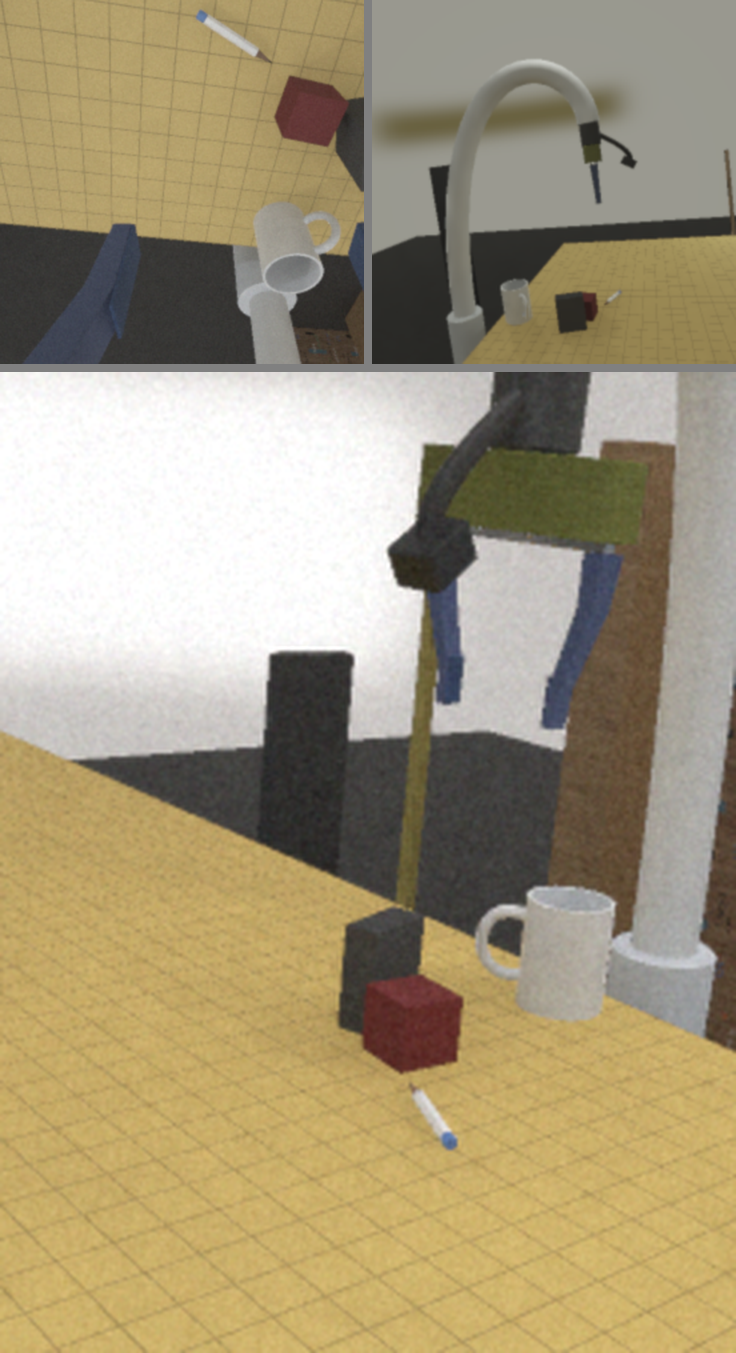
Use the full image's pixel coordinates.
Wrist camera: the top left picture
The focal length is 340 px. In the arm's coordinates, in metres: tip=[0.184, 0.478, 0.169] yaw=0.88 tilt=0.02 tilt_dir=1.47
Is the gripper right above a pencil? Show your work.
Pencil: at (231, 35)
Going straight down, the gripper lands at: (218, 43)
Error right in the picture ≈ 0.012 m
Error up in the picture ≈ 0.010 m
Picture right, in the arm's axes = (cos(yaw), sin(yaw)) = (cos(0.88), sin(0.88)) = (0.637, 0.771)
Picture up, in the arm's axes = (-sin(yaw), cos(yaw)) = (-0.771, 0.637)
Move = error right · picture right + error up · picture up = 0.012 · (0.637, 0.771) + 0.010 · (-0.771, 0.637) = (0.000, 0.016) m
New position = tip + move = (0.184, 0.478) + (0.000, 0.016) = (0.184, 0.494) m
Length of the move = √(0.000² + 0.016²) = 0.016 m
Lined up (within 0.02 m)? 0.016 < 0.02, so yes
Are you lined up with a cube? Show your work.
Cube: at (310, 111)
Going straight down, the gripper lands at: (218, 43)
Error right in the picture ≈ 0.085 m
Error up in the picture ≈ -0.051 m
Picture right, in the arm's axes = (cos(yaw), sin(yaw)) = (cos(0.88), sin(0.88)) = (0.637, 0.771)
Picture up, in the arm's axes = (-sin(yaw), cos(yaw)) = (-0.771, 0.637)
Move = error right · picture right + error up · picture up = 0.085 · (0.637, 0.771) + (-0.051) · (-0.771, 0.637) = (0.093, 0.033) m
New position = tip + move = (0.184, 0.478) + (0.093, 0.033) = (0.277, 0.511) m
Length of the move = √(0.093² + 0.033²) = 0.099 m
Lined up (within 0.02 m)? 0.099 ≥ 0.02, so no
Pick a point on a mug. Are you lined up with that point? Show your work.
Mug: at (291, 239)
Going straight down, the gripper lands at: (218, 43)
Error right in the picture ≈ 0.082 m
Error up in the picture ≈ -0.201 m
Picture right, in the arm's axes = (cos(yaw), sin(yaw)) = (cos(0.88), sin(0.88)) = (0.637, 0.771)
Picture up, in the arm's axes = (-sin(yaw), cos(yaw)) = (-0.771, 0.637)
Move = error right · picture right + error up · picture up = 0.082 · (0.637, 0.771) + (-0.201) · (-0.771, 0.637) = (0.207, -0.065) m
New position = tip + move = (0.184, 0.478) + (0.207, -0.065) = (0.391, 0.413) m
Length of the move = √(0.207² + (-0.065)²) = 0.217 m
Lined up (within 0.02 m)? 0.217 ≥ 0.02, so no
